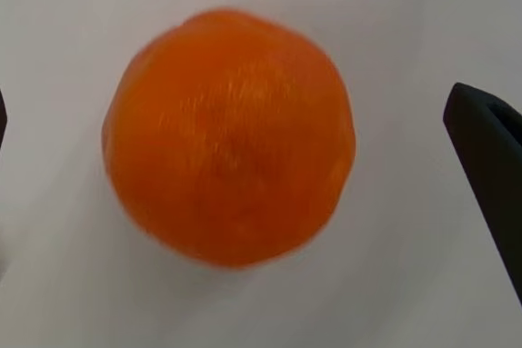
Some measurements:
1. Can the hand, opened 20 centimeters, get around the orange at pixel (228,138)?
Yes
